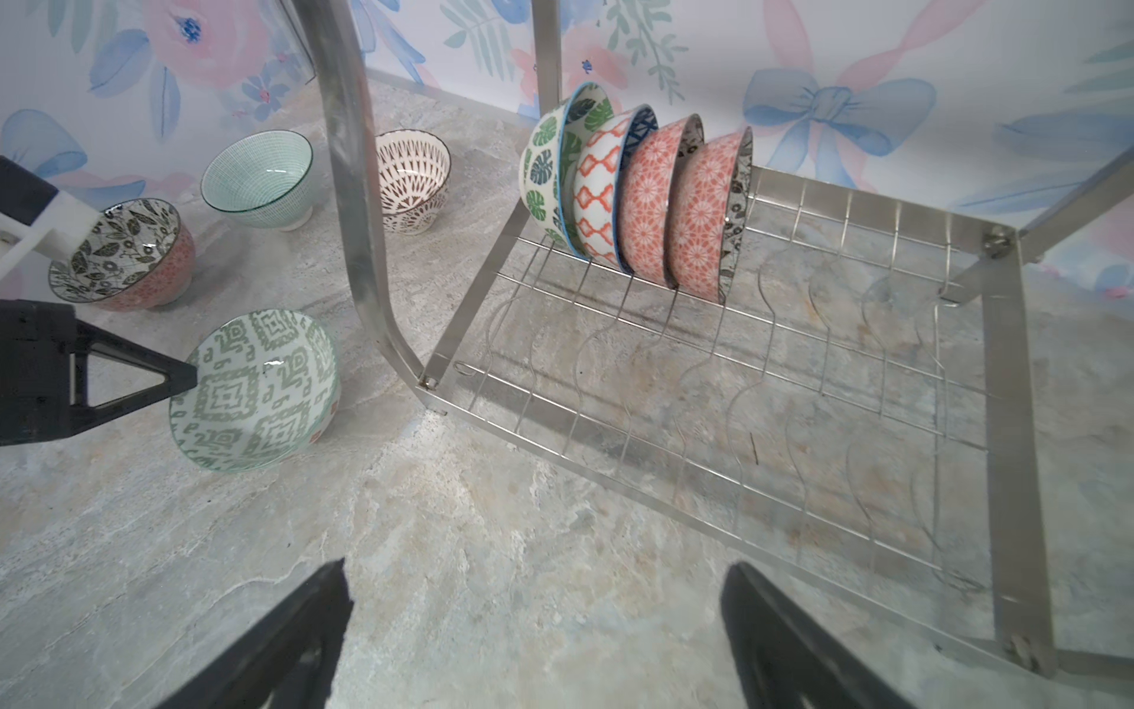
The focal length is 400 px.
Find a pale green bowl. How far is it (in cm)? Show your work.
Position in the image: (257, 178)
Endpoints: (204, 171), (321, 184)
Span in pixels = √((321 - 204)² + (184 - 171)²) = 118 px
Real span ≈ 12.3 cm
Depth = focal length × real span / span in pixels = 400 × 12.3 / 118 = 41.7 cm
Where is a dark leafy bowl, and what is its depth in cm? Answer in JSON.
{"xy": [123, 251], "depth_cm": 41.4}
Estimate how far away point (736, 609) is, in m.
0.09
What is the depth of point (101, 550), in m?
0.31
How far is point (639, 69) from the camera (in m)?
0.42
